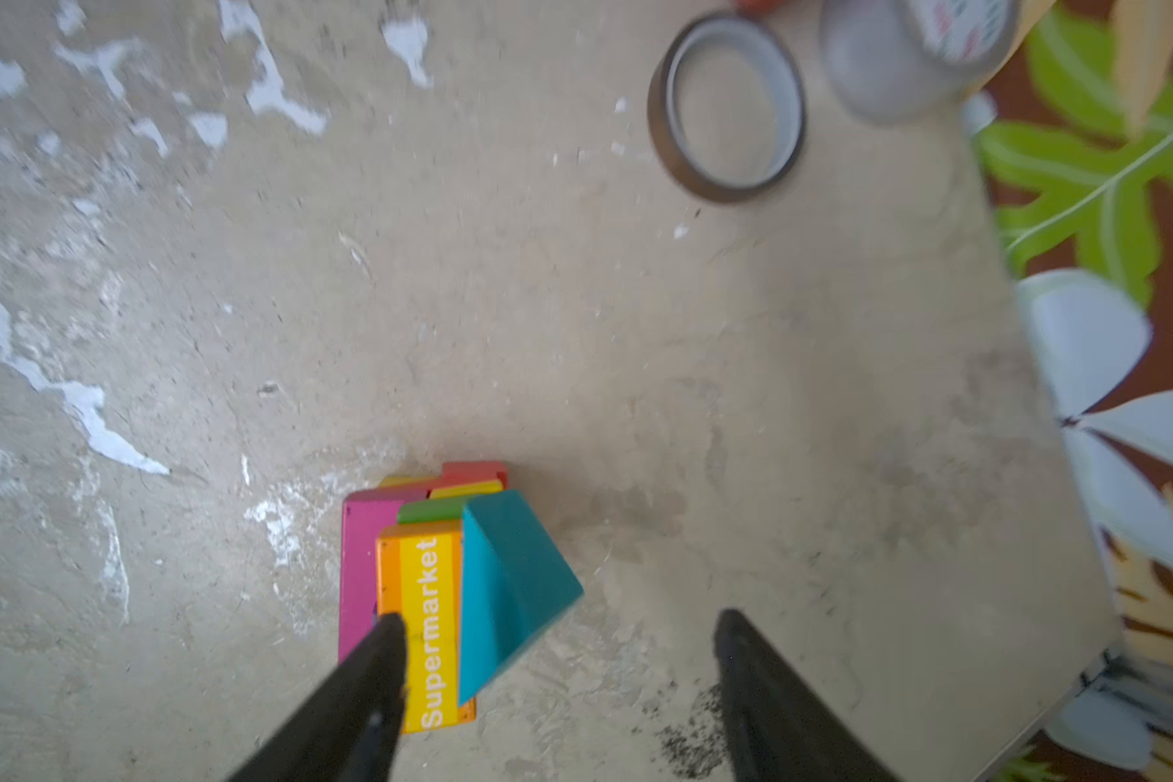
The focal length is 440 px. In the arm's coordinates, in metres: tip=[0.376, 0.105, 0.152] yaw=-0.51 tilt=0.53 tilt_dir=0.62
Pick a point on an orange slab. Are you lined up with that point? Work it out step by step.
Orange slab: pixel (429, 629)
Where the gripper would land: (486, 494)
Error right in the picture ≈ -0.026 m
Error up in the picture ≈ -0.019 m
Picture right, in the arm's axes = (cos(yaw), sin(yaw)) = (cos(-0.51), sin(-0.51)) = (0.873, -0.488)
Picture up, in the arm's axes = (-sin(yaw), cos(yaw)) = (0.488, 0.873)
Move = error right × picture right + error up × picture up = -0.026 × (0.873, -0.488) + (-0.019) × (0.488, 0.873) = (-0.032, -0.004) m
New position = tip + move = (0.376, 0.105) + (-0.032, -0.004) = (0.344, 0.101) m
Distance to move = √((-0.032)² + (-0.004)²) = 0.032 m
Lined up (within 0.02 m)? 0.032 ≥ 0.02, so no
